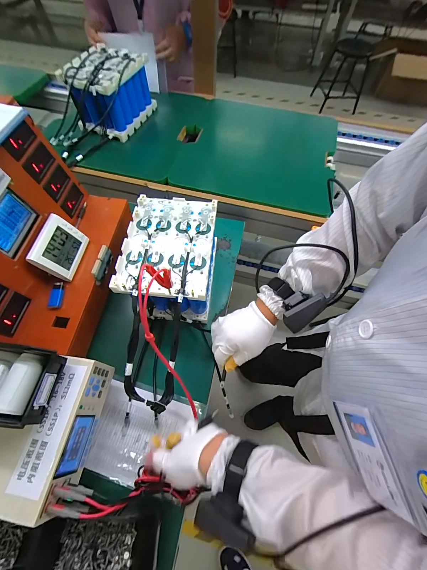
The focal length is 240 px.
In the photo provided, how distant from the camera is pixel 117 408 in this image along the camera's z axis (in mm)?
481

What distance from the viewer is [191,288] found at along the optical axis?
0.441 metres

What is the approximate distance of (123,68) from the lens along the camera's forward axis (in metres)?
0.716

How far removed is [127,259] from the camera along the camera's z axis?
47.1 cm

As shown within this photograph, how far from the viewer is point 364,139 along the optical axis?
92.6 centimetres

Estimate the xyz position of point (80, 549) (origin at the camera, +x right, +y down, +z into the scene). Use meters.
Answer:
(-0.215, 0.429, 0.389)

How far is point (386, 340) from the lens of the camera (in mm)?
232

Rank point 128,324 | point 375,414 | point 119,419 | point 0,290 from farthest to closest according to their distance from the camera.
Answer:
point 128,324, point 119,419, point 0,290, point 375,414

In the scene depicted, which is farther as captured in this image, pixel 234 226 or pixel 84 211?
pixel 234 226

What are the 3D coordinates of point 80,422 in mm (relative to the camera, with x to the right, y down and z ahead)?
(-215, 222, 388)

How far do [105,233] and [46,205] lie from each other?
126mm

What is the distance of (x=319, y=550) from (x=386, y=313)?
245 mm

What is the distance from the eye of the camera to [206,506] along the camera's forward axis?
0.295 m

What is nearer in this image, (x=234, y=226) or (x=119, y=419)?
(x=119, y=419)

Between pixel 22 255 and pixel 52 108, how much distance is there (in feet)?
3.447

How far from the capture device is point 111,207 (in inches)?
23.75

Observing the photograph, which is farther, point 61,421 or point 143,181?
point 143,181

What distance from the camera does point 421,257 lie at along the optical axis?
8.60 inches

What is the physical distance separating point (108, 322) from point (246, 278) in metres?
0.644

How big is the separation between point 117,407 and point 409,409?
18.86 inches

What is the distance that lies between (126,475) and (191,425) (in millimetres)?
184

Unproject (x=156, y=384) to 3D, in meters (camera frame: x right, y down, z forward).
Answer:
(-0.121, 0.212, 0.512)

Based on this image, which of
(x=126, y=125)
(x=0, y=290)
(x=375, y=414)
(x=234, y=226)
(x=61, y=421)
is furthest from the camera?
(x=126, y=125)
